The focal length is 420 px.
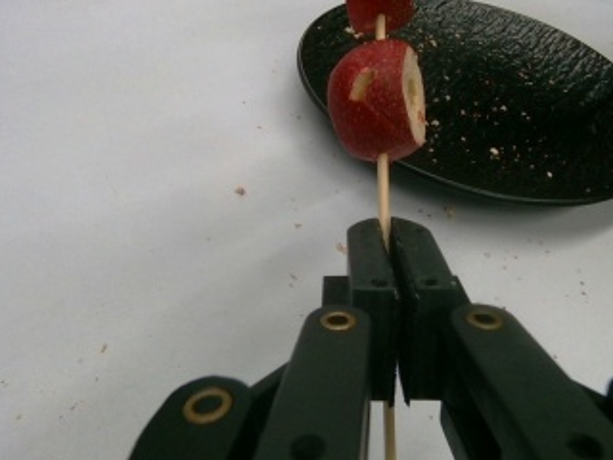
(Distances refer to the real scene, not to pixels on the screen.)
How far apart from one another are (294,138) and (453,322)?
169 mm

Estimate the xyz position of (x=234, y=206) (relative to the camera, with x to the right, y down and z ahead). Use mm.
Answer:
(-31, -11, 186)

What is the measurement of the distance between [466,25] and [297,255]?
230mm

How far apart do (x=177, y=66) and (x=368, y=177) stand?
0.456ft

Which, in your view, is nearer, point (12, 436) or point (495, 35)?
point (12, 436)

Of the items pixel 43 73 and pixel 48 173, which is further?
pixel 43 73

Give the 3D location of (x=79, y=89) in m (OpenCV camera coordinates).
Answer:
(-0.121, -0.076, 0.233)

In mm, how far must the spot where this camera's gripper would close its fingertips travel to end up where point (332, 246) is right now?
64

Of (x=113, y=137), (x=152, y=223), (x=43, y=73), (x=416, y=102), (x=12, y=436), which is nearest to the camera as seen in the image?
(x=416, y=102)

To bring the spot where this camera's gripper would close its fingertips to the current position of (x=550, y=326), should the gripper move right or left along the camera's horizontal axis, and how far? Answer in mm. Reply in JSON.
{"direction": "right", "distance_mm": 77}

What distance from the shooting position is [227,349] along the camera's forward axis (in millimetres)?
145

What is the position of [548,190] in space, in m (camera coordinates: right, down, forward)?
(0.108, -0.018, 0.176)

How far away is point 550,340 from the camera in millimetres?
152

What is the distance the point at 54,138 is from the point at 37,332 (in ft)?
0.34

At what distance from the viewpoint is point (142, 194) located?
0.616 ft

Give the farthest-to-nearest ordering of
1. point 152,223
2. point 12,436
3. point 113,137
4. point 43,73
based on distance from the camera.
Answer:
point 43,73, point 113,137, point 152,223, point 12,436

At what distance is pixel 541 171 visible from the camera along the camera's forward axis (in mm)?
193

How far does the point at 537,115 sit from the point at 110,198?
0.23m

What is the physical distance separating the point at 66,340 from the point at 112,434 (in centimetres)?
3.7

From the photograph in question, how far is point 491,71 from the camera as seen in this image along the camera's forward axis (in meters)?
0.26

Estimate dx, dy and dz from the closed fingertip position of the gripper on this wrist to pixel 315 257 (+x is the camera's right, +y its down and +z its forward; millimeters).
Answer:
(-15, 4, 59)

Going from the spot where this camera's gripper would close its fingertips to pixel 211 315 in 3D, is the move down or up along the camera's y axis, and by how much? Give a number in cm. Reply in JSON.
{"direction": "down", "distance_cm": 2.3}

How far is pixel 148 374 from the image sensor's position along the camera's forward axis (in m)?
0.14

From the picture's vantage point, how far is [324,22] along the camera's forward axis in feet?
0.84

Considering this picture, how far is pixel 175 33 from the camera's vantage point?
27.8 centimetres

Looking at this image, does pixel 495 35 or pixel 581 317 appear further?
pixel 495 35

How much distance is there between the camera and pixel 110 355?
14.2 cm
